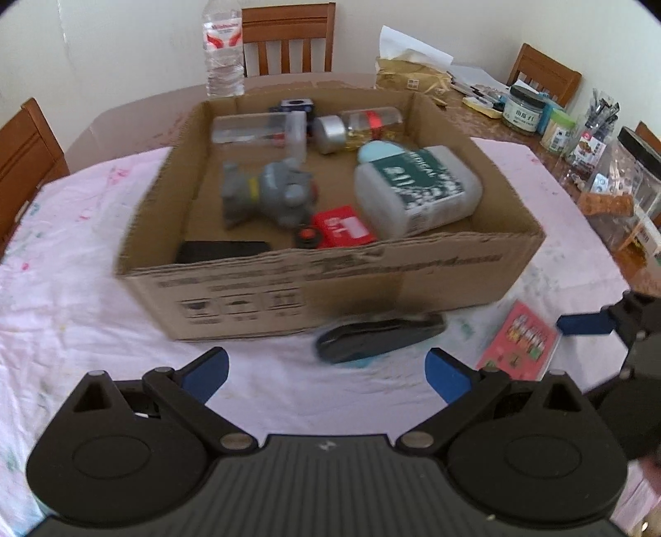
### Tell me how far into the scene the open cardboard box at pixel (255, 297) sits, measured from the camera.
The open cardboard box at pixel (255, 297) sits about 6in away.

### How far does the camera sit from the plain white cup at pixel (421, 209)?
I can't answer that: there isn't a plain white cup in the photo.

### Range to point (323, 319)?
I'd estimate 7in.

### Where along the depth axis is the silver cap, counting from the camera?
11in from the camera.

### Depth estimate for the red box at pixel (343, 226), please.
Estimated at 8in.

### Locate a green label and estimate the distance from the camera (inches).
(417, 188), 8in

